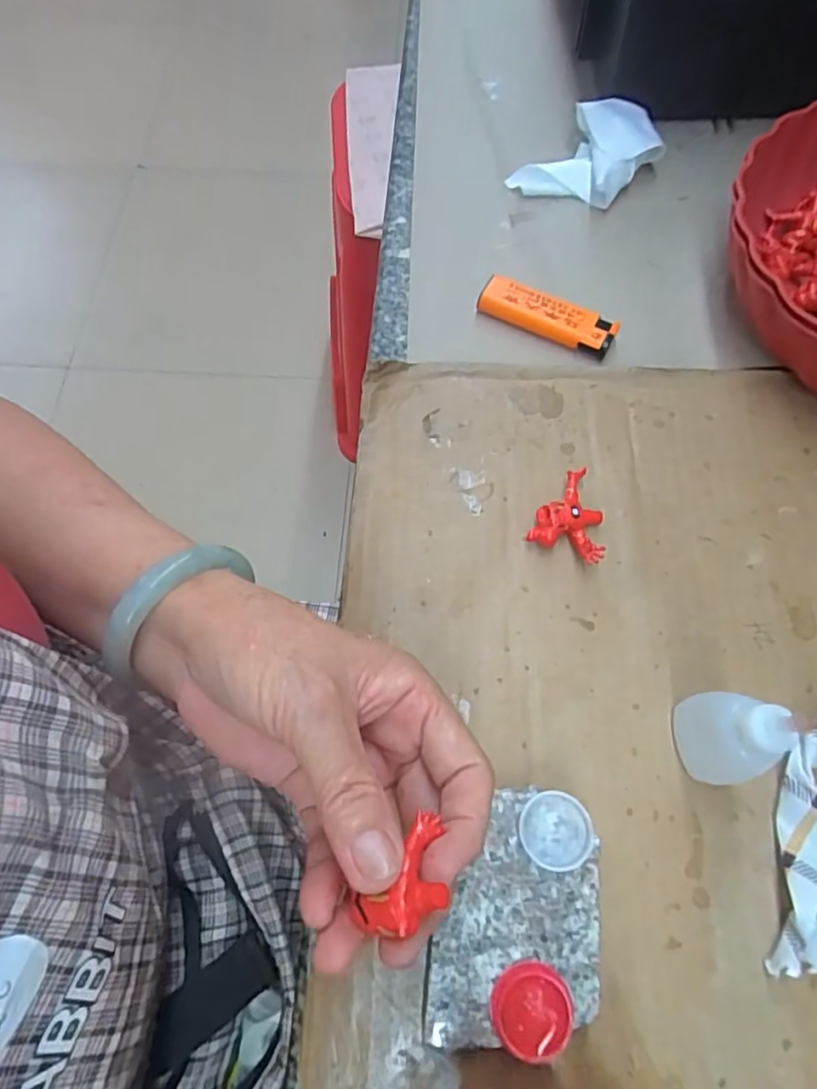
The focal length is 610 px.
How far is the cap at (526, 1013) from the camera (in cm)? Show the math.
Endpoints: (531, 960), (531, 1065)
Real size ≈ 3.6 cm
Apparent size = 1065 - 960 = 105 px
Depth = focal length · real size / apparent size = 610 · 3.6 / 105 = 20.9 cm
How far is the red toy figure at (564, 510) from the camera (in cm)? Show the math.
Endpoints: (585, 468), (585, 563)
Real size ≈ 4.7 cm
Apparent size = 563 - 468 = 95 px
Depth = focal length · real size / apparent size = 610 · 4.7 / 95 = 30.2 cm
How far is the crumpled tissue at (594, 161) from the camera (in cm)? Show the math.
Endpoints: (624, 100), (532, 197)
Real size ≈ 8.6 cm
Apparent size = √((624 - 532)² + (197 - 100)²) = 134 px
Depth = focal length · real size / apparent size = 610 · 8.6 / 134 = 39.1 cm
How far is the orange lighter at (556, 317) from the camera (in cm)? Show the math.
Endpoints: (481, 290), (612, 342)
Real size ≈ 8.2 cm
Apparent size = √((612 - 481)² + (342 - 290)²) = 141 px
Depth = focal length · real size / apparent size = 610 · 8.2 / 141 = 35.5 cm
